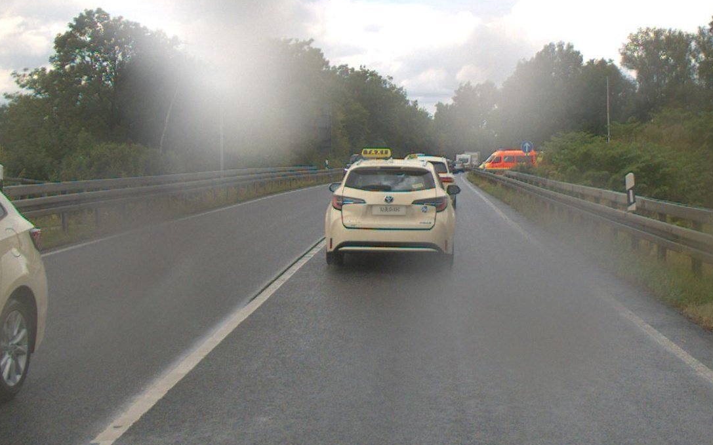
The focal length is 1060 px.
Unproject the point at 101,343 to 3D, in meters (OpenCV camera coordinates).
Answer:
(-2.01, 0.90, 8.67)

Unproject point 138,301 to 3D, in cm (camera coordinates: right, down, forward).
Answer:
(-222, 76, 1113)

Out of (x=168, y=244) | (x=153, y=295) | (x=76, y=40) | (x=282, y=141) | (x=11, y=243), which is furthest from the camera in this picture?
(x=76, y=40)

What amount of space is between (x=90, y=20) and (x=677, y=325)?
75.7 m

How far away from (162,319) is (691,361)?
15.5 ft

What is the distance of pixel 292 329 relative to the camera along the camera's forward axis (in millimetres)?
9351

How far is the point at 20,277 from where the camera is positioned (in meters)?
6.64

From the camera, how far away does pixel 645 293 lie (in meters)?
11.9

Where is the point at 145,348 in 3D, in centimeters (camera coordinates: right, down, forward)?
(-164, 93, 849)

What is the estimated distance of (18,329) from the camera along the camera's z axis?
6582 millimetres

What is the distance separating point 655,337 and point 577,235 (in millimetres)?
11405

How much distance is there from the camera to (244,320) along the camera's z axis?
32.4ft

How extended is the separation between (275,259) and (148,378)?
797 cm

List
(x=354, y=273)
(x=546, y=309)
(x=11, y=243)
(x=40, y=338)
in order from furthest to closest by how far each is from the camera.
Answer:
(x=354, y=273), (x=546, y=309), (x=40, y=338), (x=11, y=243)

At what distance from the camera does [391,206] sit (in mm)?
13507

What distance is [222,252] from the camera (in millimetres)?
16657

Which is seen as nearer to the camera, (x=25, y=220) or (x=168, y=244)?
(x=25, y=220)

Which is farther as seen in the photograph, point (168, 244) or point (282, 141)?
point (282, 141)

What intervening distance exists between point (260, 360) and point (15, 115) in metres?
73.7

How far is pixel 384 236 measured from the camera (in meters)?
13.5

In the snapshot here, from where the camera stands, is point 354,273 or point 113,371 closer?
point 113,371

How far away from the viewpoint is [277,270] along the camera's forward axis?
14132mm

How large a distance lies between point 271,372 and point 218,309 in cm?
314
